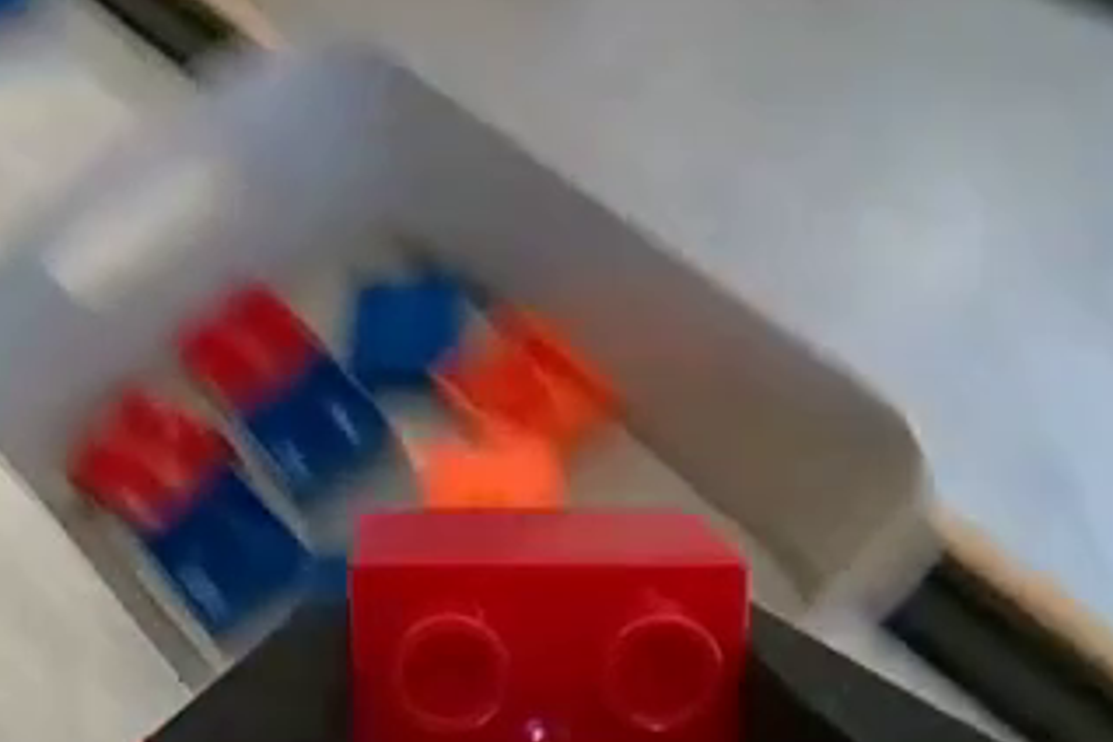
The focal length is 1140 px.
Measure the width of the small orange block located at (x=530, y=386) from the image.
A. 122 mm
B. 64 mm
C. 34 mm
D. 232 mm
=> C. 34 mm
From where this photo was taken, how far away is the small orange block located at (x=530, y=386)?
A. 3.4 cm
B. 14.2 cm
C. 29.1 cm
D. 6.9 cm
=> C. 29.1 cm
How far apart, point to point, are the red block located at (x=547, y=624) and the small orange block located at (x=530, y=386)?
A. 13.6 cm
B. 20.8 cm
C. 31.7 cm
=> B. 20.8 cm
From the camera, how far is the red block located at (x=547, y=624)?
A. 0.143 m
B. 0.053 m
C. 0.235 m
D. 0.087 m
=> D. 0.087 m
